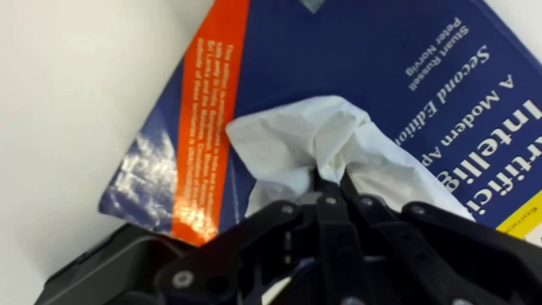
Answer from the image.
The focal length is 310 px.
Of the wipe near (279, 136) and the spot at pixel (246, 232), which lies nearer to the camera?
the spot at pixel (246, 232)

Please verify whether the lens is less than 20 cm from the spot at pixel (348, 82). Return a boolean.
true

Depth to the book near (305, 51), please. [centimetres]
13.9 cm

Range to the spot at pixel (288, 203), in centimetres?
12.3 cm

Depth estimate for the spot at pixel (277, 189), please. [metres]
0.155 m

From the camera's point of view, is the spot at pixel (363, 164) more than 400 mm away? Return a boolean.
false

